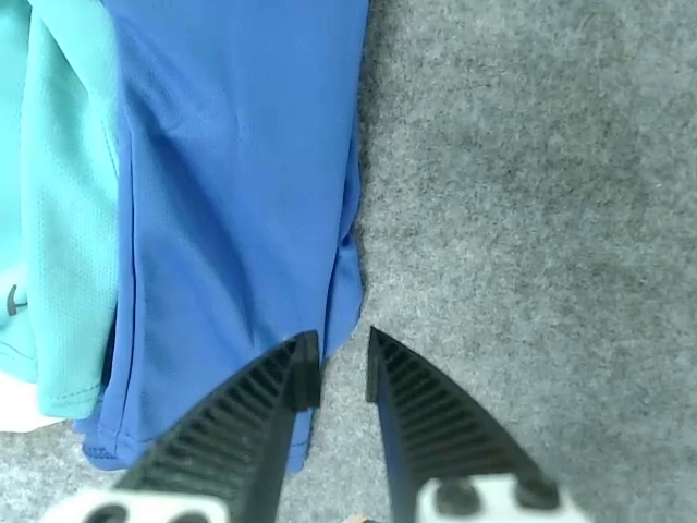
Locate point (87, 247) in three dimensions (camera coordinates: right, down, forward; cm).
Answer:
(-8.8, -0.5, 16.8)

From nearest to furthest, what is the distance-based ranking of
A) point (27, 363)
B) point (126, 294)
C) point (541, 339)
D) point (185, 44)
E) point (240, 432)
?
1. point (240, 432)
2. point (185, 44)
3. point (126, 294)
4. point (27, 363)
5. point (541, 339)

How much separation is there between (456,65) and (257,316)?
13.8 centimetres

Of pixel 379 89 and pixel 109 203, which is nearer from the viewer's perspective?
pixel 109 203

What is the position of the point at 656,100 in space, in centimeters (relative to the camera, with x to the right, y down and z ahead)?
(13.6, -7.1, 21.7)

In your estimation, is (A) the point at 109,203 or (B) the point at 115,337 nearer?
(A) the point at 109,203

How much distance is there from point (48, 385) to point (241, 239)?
0.303 ft

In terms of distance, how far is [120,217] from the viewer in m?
0.163

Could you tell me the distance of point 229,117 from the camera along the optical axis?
164mm

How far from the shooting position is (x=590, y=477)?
0.829 feet

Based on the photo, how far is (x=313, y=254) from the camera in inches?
7.78

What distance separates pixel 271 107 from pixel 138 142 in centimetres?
4.4

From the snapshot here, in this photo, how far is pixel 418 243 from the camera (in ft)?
0.757

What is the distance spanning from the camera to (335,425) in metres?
0.247

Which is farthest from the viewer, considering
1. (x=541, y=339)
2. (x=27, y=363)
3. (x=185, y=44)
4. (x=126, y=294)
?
(x=541, y=339)

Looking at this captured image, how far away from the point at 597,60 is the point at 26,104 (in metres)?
0.220

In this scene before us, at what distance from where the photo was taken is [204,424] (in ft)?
0.302

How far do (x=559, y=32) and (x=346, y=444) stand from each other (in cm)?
21.4

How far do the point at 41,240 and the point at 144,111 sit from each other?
54 millimetres

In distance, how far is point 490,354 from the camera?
241mm

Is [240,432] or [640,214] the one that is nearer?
[240,432]

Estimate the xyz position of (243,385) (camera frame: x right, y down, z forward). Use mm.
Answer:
(-22, 26, 104)

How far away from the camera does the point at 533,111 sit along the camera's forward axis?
0.717ft
